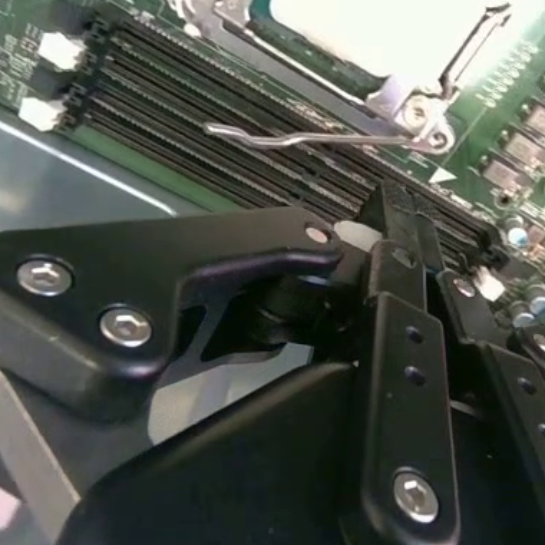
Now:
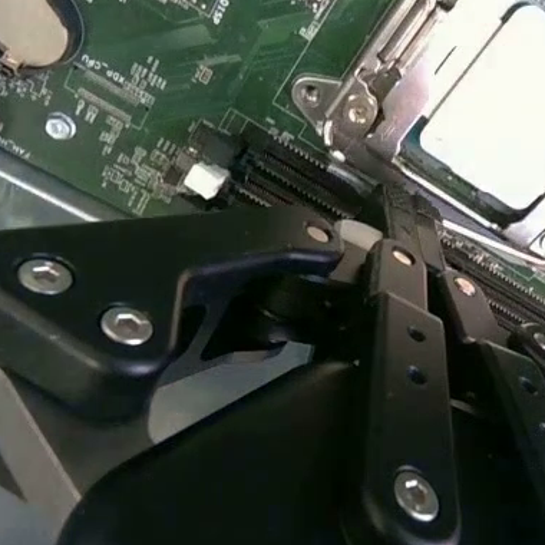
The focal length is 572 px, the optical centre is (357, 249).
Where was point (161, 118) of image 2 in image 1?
[25, 2]
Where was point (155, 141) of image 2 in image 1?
[23, 27]
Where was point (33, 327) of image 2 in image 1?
on the gripper
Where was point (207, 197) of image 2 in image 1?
[64, 68]
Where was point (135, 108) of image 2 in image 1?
out of view
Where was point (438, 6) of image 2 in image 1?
out of view
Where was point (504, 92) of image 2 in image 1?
out of view
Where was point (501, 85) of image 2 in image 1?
out of view
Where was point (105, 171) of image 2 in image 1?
out of view
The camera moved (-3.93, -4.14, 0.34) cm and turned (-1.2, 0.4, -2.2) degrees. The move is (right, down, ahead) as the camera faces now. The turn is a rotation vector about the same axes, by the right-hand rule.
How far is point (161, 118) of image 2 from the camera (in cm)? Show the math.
Same point in image 1: (25, 2)
Lens distortion: small
With the camera's turn undone = (25, 2) rotated by (1.2, -0.4, 2.2) degrees = (27, -26)
Disparity in y = -26 - 118 = -144 px
Pixels from centre = -26 - 249 = -275 px
Depth = (focal length · move down - pixels from centre · move ahead) / disparity = (572 · (-4.14) - (-275) · 0.34) / (-144) = (-2368.08 - (-93.5)) / (-144) = -2274.58 / (-144) = 15.8 cm
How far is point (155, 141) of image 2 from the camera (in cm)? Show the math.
Same point in image 1: (23, 27)
Lens distortion: small
With the camera's turn undone = (23, 27) rotated by (1.2, -0.4, 2.2) degrees = (24, -1)
Disparity in y = -1 - 141 = -142 px
Pixels from centre = -1 - 249 = -250 px
Depth = (focal length · move down - pixels from centre · move ahead) / disparity = (572 · (-4.14) - (-250) · 0.34) / (-142) = (-2368.08 - (-85)) / (-142) = -2283.08 / (-142) = 16.1 cm
